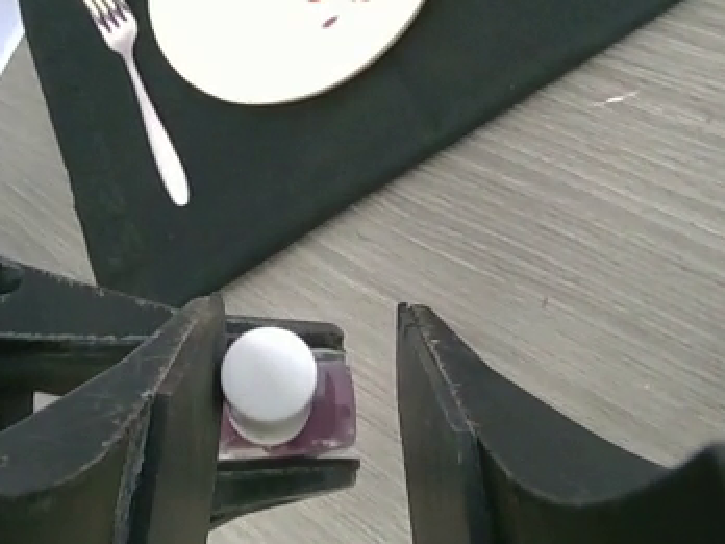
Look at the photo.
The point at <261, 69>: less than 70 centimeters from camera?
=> Yep
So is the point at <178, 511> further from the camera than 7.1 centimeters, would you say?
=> Yep
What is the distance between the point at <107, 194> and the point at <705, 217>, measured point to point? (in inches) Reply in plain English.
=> Straight-line distance, the point at <107, 194> to the point at <705, 217>: 14.0 inches.
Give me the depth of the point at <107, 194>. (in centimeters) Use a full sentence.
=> Measured from the camera, the point at <107, 194> is 52.3 centimeters away.
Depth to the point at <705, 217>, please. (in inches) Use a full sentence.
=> The camera is separated from the point at <705, 217> by 15.5 inches.
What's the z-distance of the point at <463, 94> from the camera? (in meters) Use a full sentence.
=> The distance between the lens and the point at <463, 94> is 0.443 meters.
